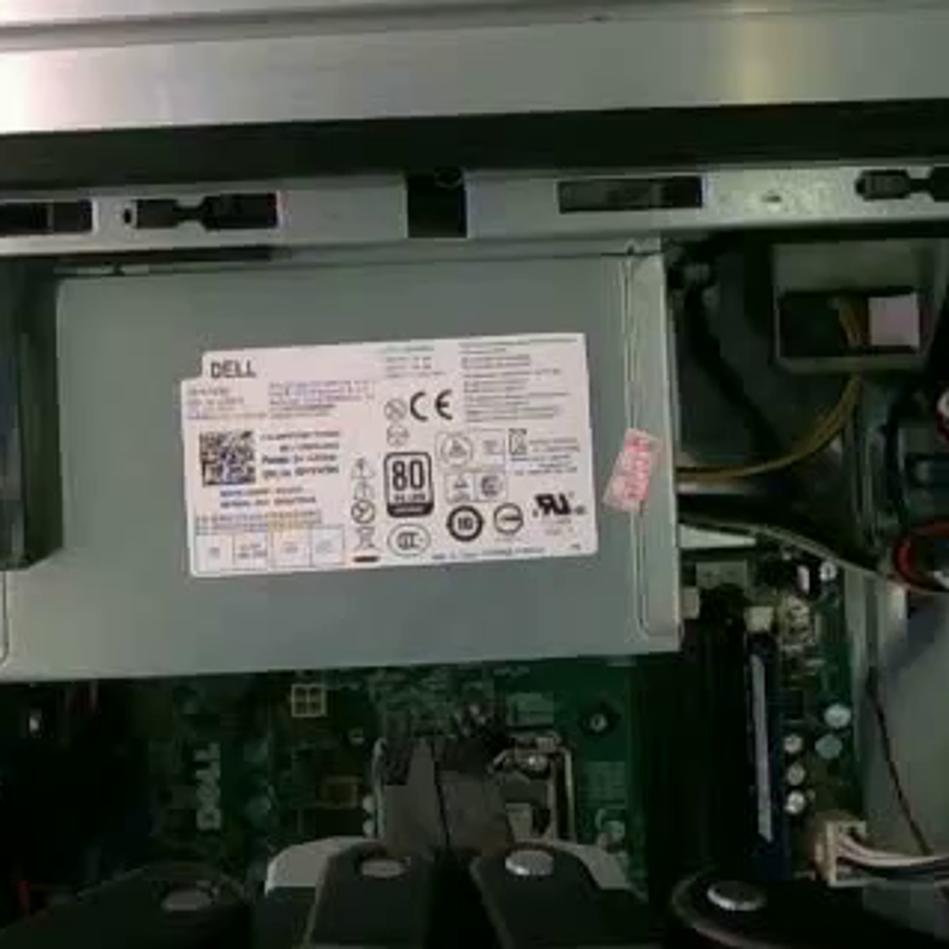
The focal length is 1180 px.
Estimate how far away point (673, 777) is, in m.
0.358
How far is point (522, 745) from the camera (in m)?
0.359
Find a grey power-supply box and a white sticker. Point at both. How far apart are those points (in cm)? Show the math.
Grey power-supply box: pixel (319, 504), depth ≈ 22.2 cm
White sticker: pixel (412, 450), depth ≈ 22.3 cm
Gap across the image ≈ 2.0 cm
Depth gap = 22.3 − 22.2 = 0.1 cm
Total distance = √(gap across the image² + depth gap²) = √(2.0² + 0.1²) = 2.0 cm
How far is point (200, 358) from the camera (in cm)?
22.2
